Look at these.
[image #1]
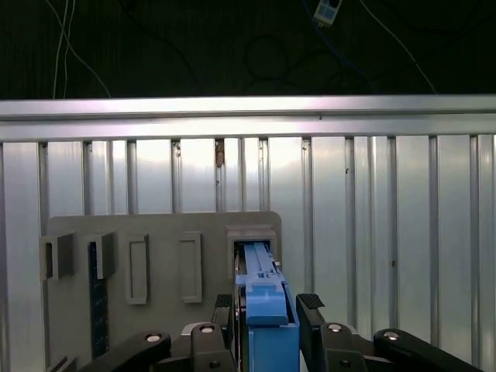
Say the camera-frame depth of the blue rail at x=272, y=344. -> around 11.6 centimeters
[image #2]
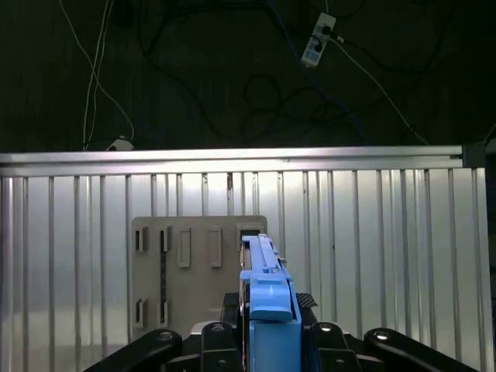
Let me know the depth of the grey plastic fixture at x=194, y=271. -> around 46.8 centimeters
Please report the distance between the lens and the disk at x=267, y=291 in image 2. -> around 13.0 centimeters
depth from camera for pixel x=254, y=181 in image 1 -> around 28.1 centimeters
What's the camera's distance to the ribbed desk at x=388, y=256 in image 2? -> around 48.6 centimeters
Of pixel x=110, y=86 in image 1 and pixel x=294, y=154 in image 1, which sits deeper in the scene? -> pixel x=110, y=86 in image 1
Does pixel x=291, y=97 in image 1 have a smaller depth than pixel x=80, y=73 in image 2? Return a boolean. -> true
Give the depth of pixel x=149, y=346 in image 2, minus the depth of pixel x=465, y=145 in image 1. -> -18.3 centimeters
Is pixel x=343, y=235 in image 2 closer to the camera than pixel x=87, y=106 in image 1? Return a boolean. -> false
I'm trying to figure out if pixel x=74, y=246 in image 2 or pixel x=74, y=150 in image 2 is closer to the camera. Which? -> pixel x=74, y=246 in image 2
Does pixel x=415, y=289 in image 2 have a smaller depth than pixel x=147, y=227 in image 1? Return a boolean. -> false
